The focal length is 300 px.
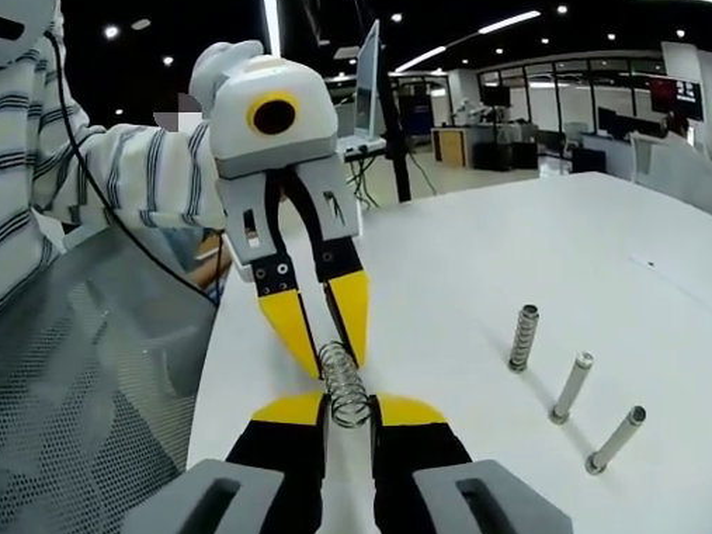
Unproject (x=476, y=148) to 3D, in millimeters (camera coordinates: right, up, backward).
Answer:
(1976, 1915, -4284)

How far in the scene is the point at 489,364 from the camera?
0.219 metres

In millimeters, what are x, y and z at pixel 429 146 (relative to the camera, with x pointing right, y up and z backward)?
(1458, 2363, -5423)

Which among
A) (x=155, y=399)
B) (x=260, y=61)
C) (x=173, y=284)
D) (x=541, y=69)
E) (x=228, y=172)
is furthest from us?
(x=541, y=69)

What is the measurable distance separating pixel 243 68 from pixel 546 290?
0.350 m

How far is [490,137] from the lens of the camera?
4.179 metres

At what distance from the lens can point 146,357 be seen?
24.0 centimetres

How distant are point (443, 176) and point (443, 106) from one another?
223.2 centimetres

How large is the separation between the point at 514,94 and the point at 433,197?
597.8 centimetres

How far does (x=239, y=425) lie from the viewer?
198mm

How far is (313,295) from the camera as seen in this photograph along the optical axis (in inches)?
14.29

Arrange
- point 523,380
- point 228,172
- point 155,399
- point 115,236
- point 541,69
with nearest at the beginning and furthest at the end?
point 228,172 → point 523,380 → point 155,399 → point 115,236 → point 541,69

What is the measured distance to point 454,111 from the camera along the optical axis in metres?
4.872

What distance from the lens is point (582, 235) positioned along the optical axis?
1.276ft

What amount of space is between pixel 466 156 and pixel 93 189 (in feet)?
16.326

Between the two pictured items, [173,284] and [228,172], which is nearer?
[228,172]

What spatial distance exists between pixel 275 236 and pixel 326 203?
36 mm

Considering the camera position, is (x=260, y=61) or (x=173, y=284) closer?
(x=260, y=61)

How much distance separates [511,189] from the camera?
0.673 metres

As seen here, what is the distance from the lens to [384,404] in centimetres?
10.1

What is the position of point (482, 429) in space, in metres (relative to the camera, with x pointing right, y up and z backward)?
(0.087, -0.110, -0.168)

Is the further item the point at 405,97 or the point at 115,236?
the point at 405,97

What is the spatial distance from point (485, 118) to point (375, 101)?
493.9cm
